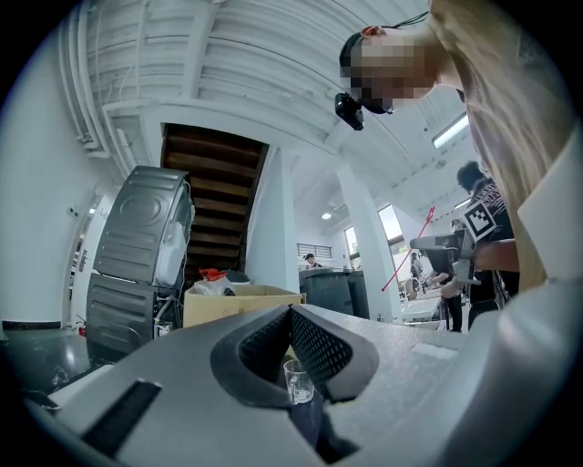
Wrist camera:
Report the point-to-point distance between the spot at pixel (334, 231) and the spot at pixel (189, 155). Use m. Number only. 6.16
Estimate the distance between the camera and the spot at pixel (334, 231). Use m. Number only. 6.46
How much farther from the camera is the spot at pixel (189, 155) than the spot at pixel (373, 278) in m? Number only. 0.19
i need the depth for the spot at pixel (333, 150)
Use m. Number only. 1.57
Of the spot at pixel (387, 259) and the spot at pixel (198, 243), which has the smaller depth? spot at pixel (387, 259)
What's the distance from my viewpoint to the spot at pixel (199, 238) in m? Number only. 1.96
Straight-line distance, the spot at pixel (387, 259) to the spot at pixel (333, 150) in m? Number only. 1.43
